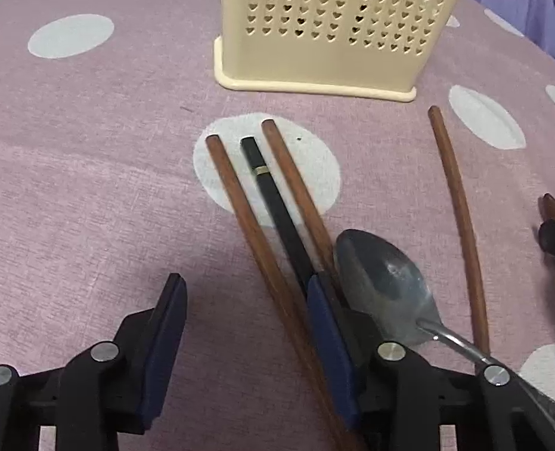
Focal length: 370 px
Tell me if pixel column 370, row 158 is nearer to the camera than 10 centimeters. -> no
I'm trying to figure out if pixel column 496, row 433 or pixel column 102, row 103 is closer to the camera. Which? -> It's pixel column 496, row 433.
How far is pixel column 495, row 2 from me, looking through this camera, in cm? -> I'd say 47.8 centimeters.
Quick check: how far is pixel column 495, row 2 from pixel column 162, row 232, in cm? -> Estimated: 68.1 centimeters.
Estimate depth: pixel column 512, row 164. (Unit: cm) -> I'd estimate 20.7 centimeters.
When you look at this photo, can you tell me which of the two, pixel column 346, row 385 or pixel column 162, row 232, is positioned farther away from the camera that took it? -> The more distant is pixel column 162, row 232.
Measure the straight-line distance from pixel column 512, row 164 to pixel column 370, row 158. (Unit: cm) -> It's about 11.3 centimeters.
